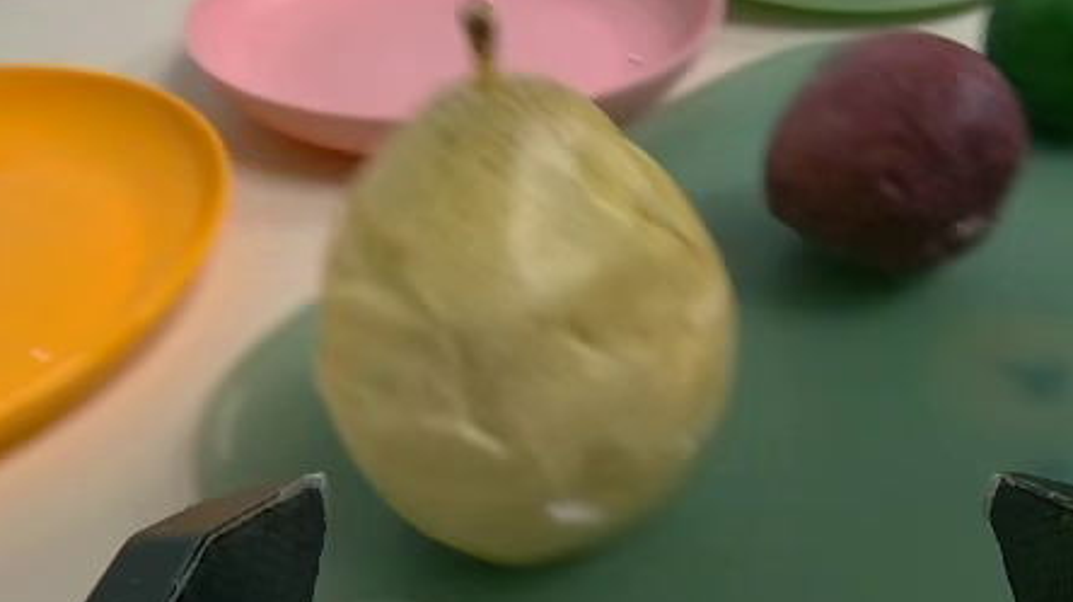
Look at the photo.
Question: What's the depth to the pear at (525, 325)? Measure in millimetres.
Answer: 139 mm

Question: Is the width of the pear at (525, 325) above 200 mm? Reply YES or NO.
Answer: NO

